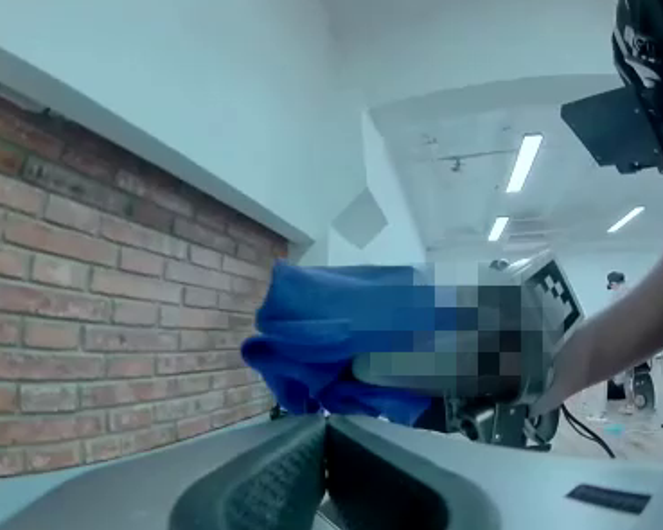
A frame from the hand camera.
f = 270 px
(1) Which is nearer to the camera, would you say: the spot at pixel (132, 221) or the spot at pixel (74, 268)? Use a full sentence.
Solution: When the spot at pixel (132, 221) and the spot at pixel (74, 268) are compared by distance to the camera, the closer is the spot at pixel (74, 268).
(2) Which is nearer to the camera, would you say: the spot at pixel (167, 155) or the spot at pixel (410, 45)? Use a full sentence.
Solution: When the spot at pixel (167, 155) and the spot at pixel (410, 45) are compared by distance to the camera, the closer is the spot at pixel (167, 155).
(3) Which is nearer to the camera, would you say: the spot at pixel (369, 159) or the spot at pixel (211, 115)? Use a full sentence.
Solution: When the spot at pixel (369, 159) and the spot at pixel (211, 115) are compared by distance to the camera, the closer is the spot at pixel (211, 115).
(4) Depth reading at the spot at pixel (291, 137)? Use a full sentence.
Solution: The distance from the camera to the spot at pixel (291, 137) is 94.6 cm.
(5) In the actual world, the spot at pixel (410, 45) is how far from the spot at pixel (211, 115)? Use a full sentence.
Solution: The direct distance between the spot at pixel (410, 45) and the spot at pixel (211, 115) works out to 122.3 cm.
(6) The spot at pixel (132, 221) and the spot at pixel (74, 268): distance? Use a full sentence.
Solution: Measured in 3D, the distance from the spot at pixel (132, 221) to the spot at pixel (74, 268) is 17.0 cm.
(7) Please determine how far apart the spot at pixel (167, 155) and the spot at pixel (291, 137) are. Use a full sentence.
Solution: The segment joining the spot at pixel (167, 155) and the spot at pixel (291, 137) has a length of 52.4 cm.
